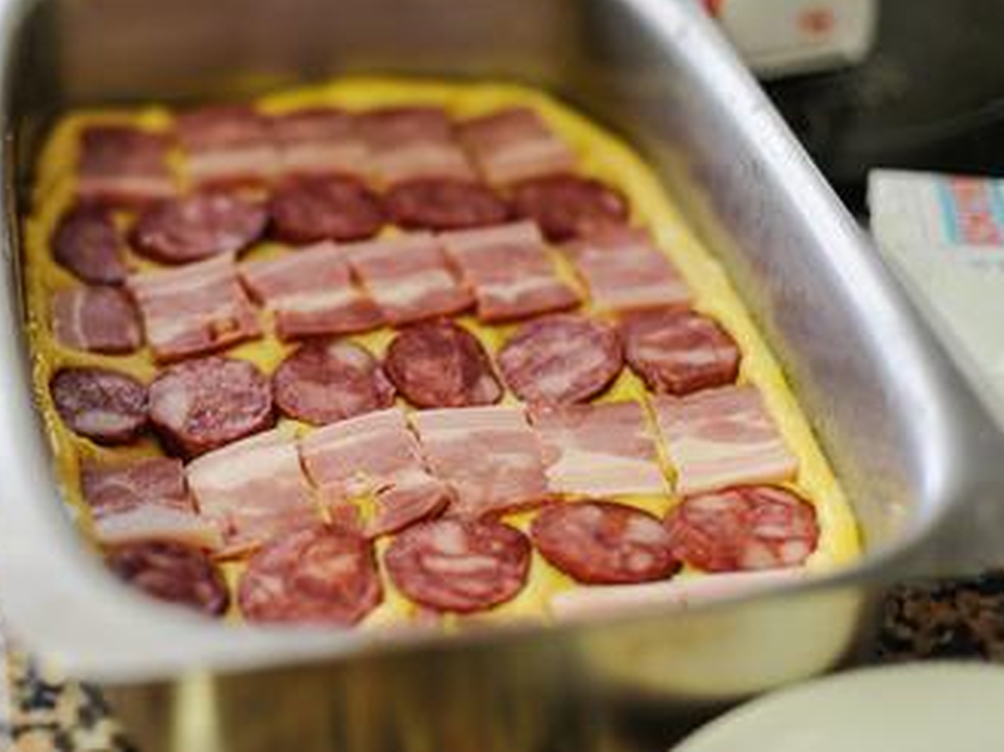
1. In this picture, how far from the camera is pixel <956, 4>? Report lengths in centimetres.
Around 108.0 cm.
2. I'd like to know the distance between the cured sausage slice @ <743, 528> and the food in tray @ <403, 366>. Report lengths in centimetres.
Best guess: 13.2 cm.
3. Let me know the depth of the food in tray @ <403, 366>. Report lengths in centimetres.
The camera is 89.8 cm from the food in tray @ <403, 366>.
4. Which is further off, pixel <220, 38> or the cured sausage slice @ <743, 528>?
Pixel <220, 38> is farther.
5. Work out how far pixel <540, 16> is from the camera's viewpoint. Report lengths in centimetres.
About 104.2 cm from the camera.
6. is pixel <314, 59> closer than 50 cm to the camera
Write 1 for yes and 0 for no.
0
